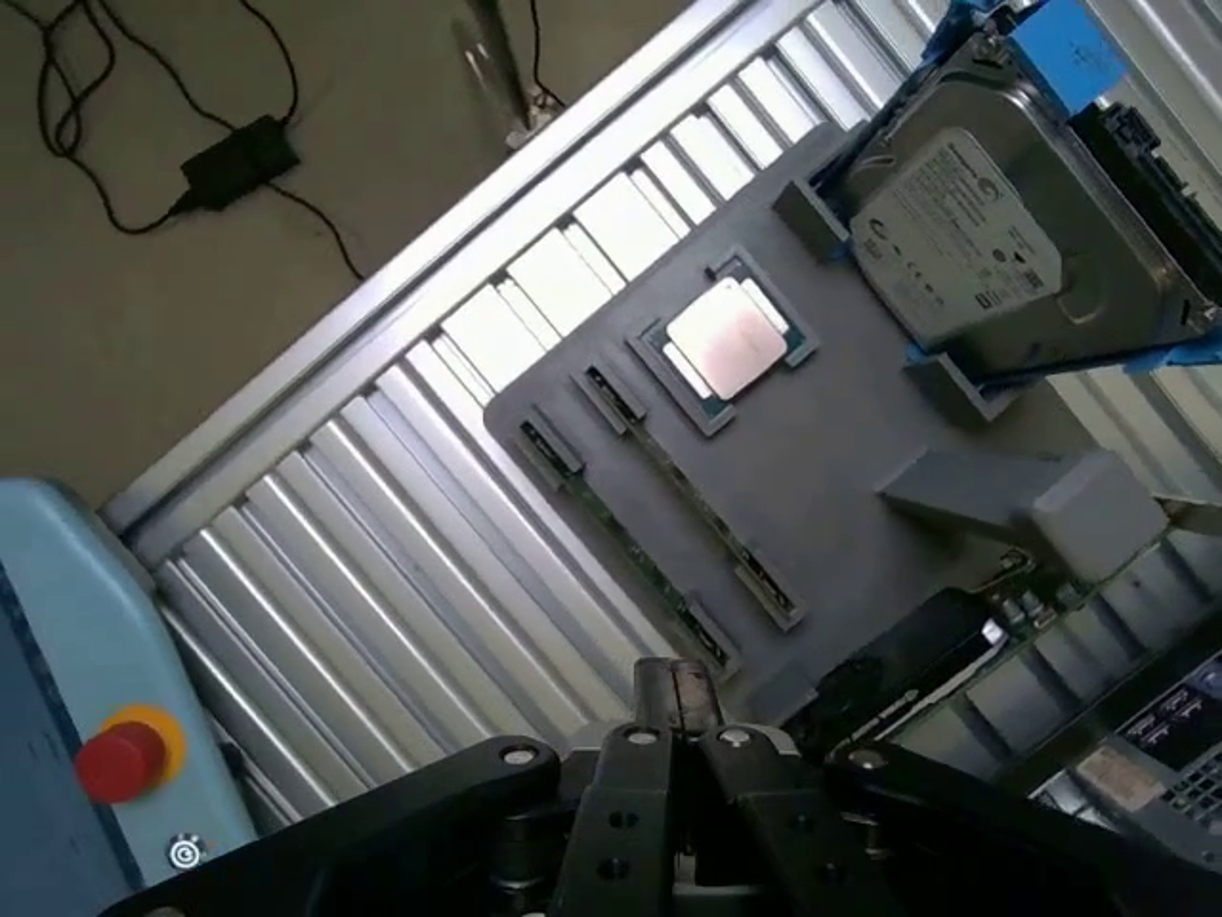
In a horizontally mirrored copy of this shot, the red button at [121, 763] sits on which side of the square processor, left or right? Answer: right
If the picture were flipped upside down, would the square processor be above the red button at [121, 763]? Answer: no
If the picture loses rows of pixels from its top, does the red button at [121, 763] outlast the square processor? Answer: yes
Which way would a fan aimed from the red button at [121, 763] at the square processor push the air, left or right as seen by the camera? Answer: right
